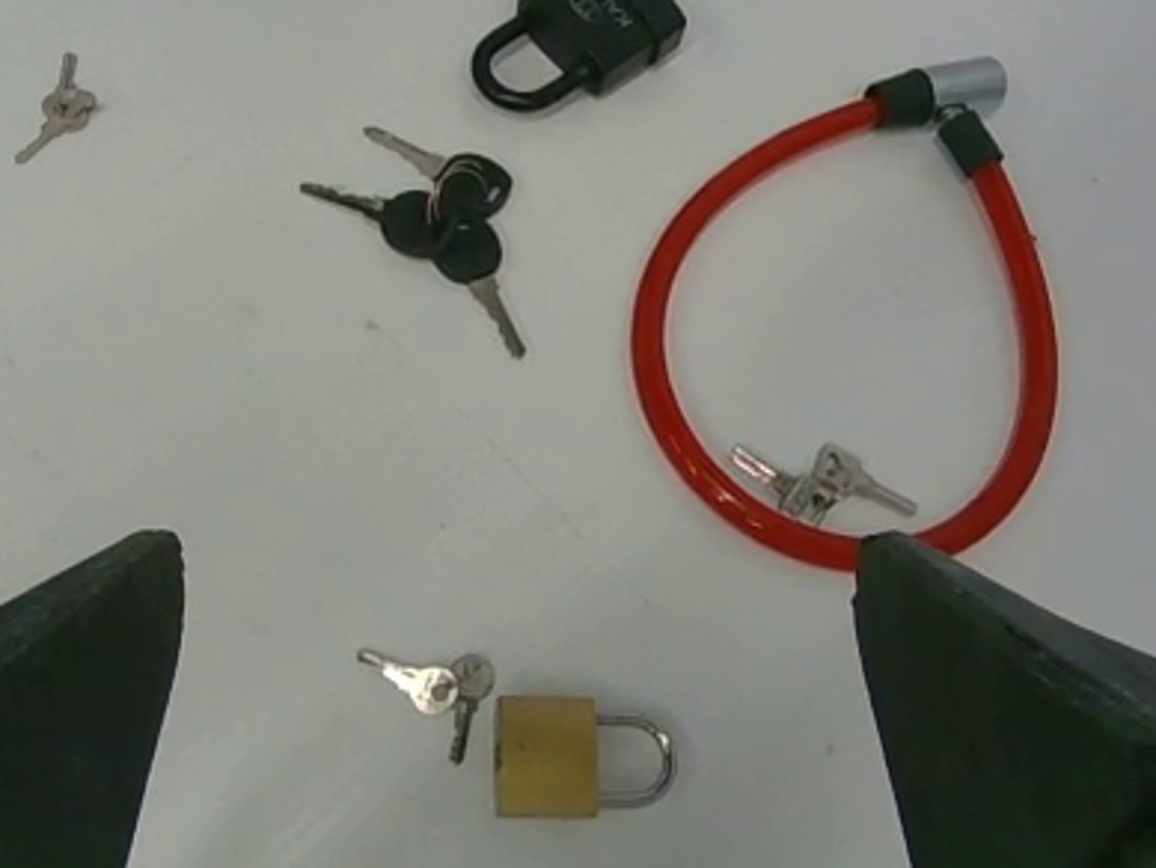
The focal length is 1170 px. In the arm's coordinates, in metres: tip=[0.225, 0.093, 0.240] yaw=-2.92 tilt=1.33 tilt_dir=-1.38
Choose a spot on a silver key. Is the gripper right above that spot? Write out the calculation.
Silver key: pixel (432, 688)
Spot straight below the gripper: (416, 810)
Gap right in the image ≈ 0.003 m
Gap up in the image ≈ 0.037 m
Image right, in the arm's axes = (cos(yaw), sin(yaw)) = (cos(-2.92), sin(-2.92)) = (-0.976, -0.220)
Image up, in the arm's axes = (-sin(yaw), cos(yaw)) = (0.220, -0.976)
Move = gap right * image right + gap up * image up = 0.003 * (-0.976, -0.220) + 0.037 * (0.220, -0.976) = (0.005, -0.037) m
New position = tip + move = (0.225, 0.093) + (0.005, -0.037) = (0.230, 0.056) m
Distance to move = sqrt(0.005^2 + (-0.037)^2) = 0.037 m
Lined up (within 0.02 m)? 0.037 >= 0.02, so no
